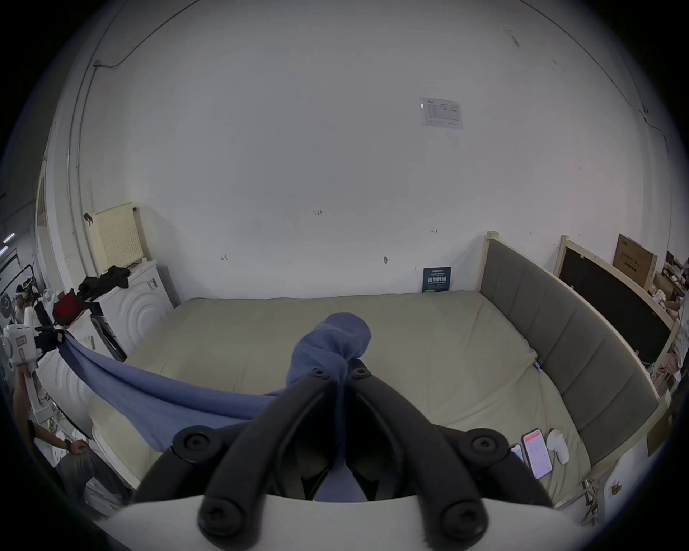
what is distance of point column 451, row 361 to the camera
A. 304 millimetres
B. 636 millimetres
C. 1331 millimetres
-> B
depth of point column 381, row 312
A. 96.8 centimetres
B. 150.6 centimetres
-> A
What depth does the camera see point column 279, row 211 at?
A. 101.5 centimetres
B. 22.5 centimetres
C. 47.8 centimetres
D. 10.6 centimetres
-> A
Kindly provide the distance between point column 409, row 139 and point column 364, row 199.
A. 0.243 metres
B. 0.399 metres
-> B
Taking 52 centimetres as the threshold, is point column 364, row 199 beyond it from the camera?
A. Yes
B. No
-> A
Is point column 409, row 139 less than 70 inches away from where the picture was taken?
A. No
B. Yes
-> B
